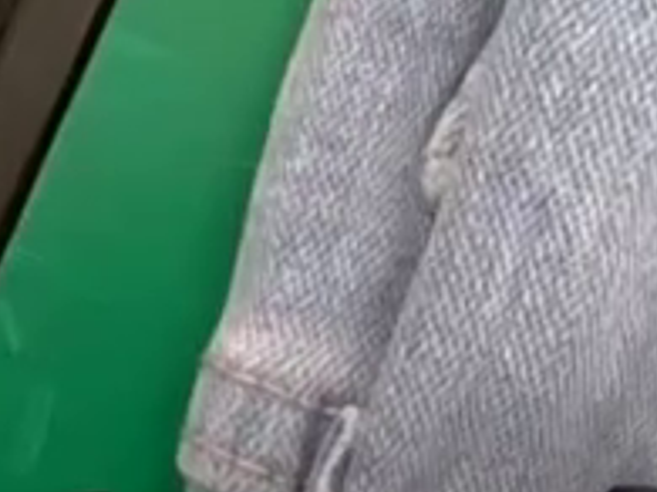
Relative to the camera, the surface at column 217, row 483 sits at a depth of 10.2 centimetres.
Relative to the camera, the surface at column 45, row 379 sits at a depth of 10.5 centimetres.
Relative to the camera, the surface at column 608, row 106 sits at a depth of 9.9 centimetres.
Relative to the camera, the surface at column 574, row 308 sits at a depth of 9.9 centimetres.
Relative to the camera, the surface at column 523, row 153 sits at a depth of 9.9 centimetres.
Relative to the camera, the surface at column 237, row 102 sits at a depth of 10.8 centimetres.
